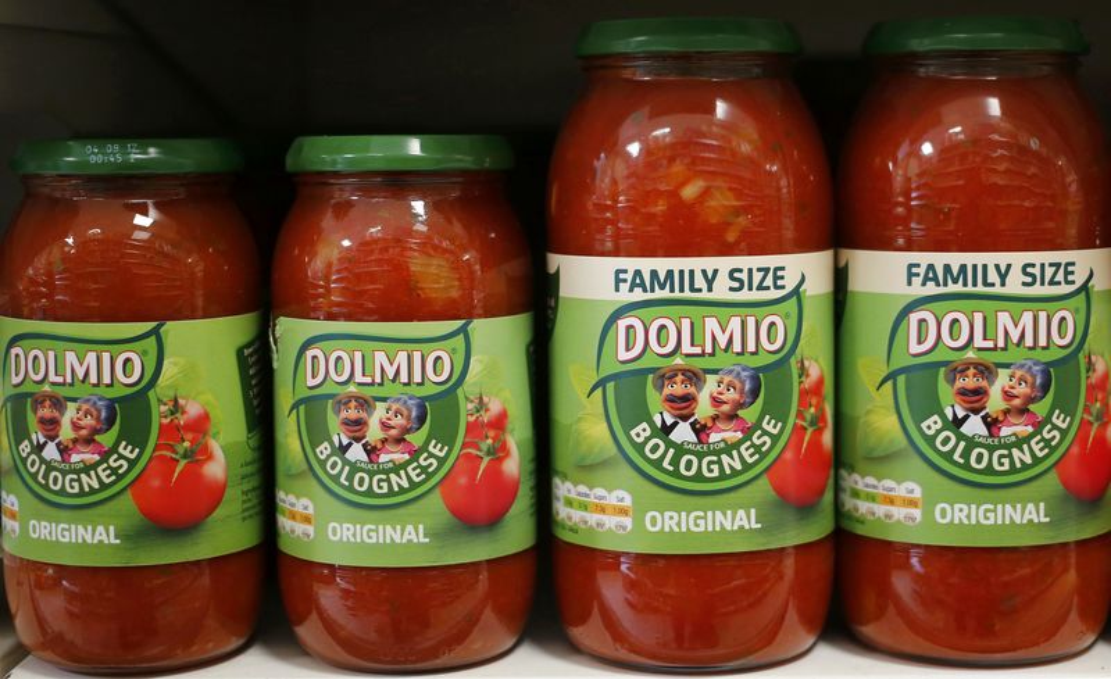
Q: From this vantage point, how far off is the family size jar at (692, 351)? Give it in inches. Leave out the unit.
A: 25.3
Q: From this vantage point, how far off is the green metal lid at (125, 157)? Give it in inches. Leave out the unit.
A: 25.7
Q: From this vantage point, how far off is the small glass jar at (395, 302)? Give it in inches. Leave out the unit.
A: 25.4
Q: From this vantage point, how far off is the green and white label at (692, 401)? Give it in inches. Leave out the unit.
A: 25.3
Q: From this vantage point, how far off is point (550, 110)? Give it in inches. Leave out the unit.
A: 30.5
Q: From this vantage point, how far off is point (109, 158)? Give it in inches. Leave out the unit.
A: 25.7
Q: is the camera less than 20 inches away from point (731, 474)
(yes/no)
A: No
Q: how far away is point (511, 253) from the camera in this shot
Give it in inches. Leave out the unit.
A: 26.4
